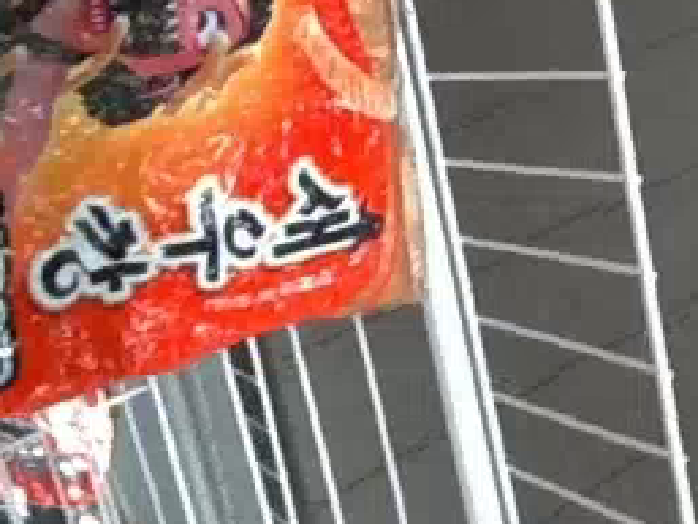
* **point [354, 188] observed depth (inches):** 11.4
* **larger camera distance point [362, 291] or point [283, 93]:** point [362, 291]
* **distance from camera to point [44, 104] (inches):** 9.0
